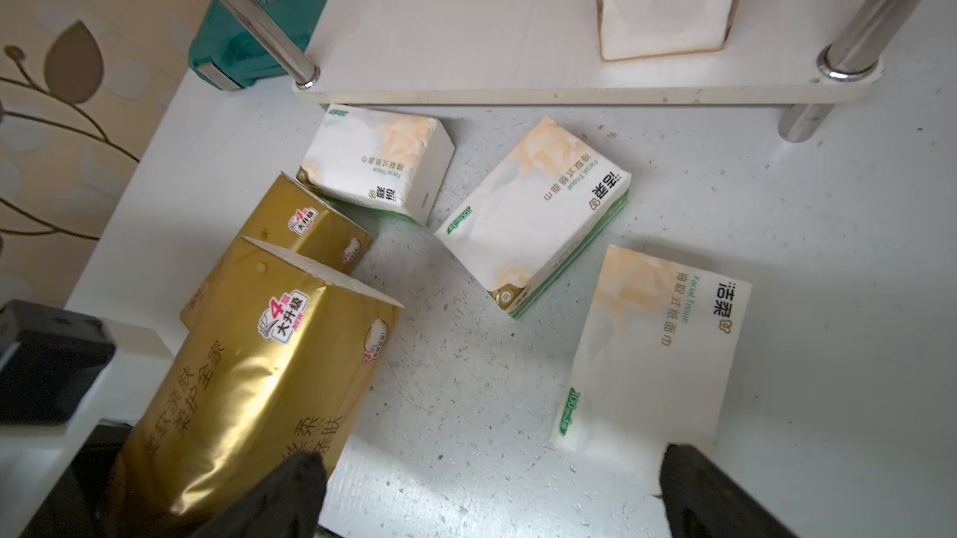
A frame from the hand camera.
> Would turning the camera right reduce the error in centring the gold tissue pack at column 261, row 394?
1: no
2: yes
1
> Is the gold tissue pack lost if only the left half of the frame is kept?
1: no
2: yes
1
